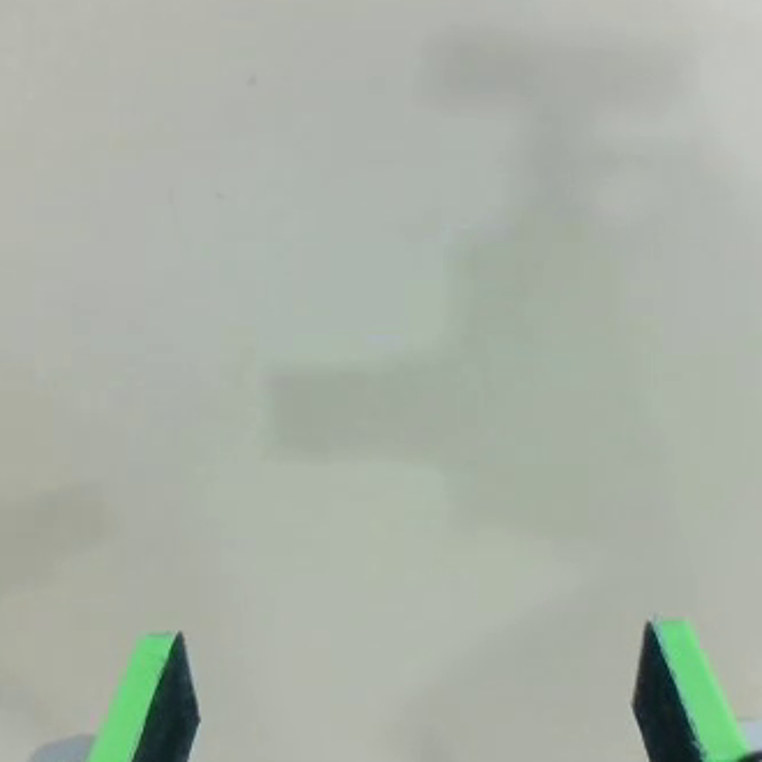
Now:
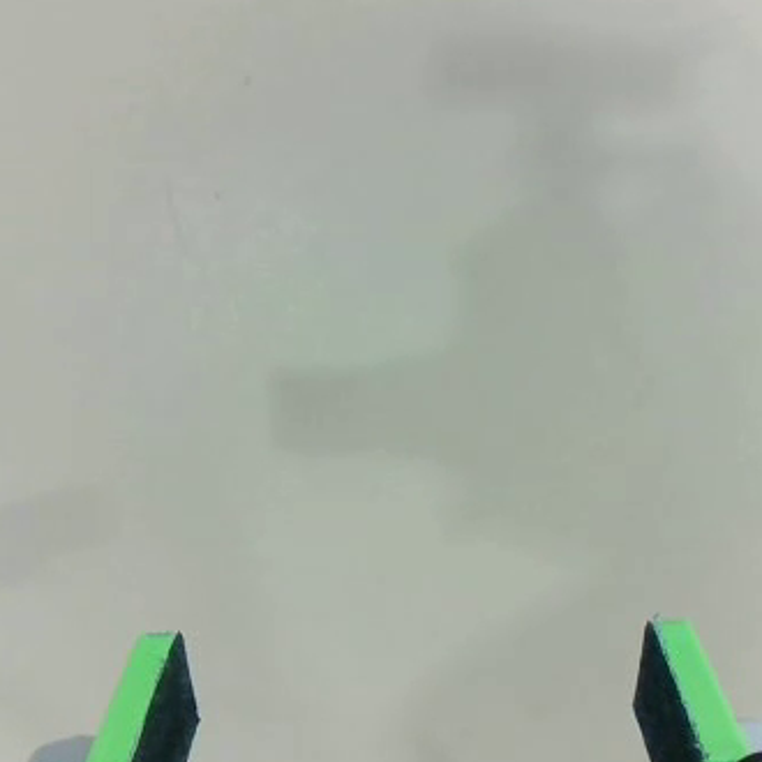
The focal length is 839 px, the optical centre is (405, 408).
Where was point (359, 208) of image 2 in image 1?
[358, 211]
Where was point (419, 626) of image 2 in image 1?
[418, 627]
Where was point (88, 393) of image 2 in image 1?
[89, 395]
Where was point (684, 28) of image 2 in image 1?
[683, 31]
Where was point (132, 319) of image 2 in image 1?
[133, 321]
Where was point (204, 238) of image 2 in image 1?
[204, 241]
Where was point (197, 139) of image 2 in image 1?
[197, 142]
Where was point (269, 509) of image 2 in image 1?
[268, 510]
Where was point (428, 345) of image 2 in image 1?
[427, 347]
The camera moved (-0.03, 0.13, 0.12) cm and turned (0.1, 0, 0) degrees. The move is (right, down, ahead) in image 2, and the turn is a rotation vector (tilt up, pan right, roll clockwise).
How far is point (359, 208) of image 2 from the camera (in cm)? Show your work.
Match in image 1: (358, 211)
Lens distortion: small
Corrected for the turn = (358, 211) rotated by (-0.1, 0, 0) degrees = (358, 213)
Shift in y = 213 - 208 = 5 px, too small to triangulate
Estimated depth: about 27.4 cm
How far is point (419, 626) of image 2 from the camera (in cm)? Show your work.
Match in image 1: (418, 627)
Lens distortion: small
Corrected for the turn = (418, 627) rotated by (-0.1, 0, 0) degrees = (418, 629)
Shift in y = 629 - 626 = 3 px, too small to triangulate
Estimated depth: about 31.6 cm
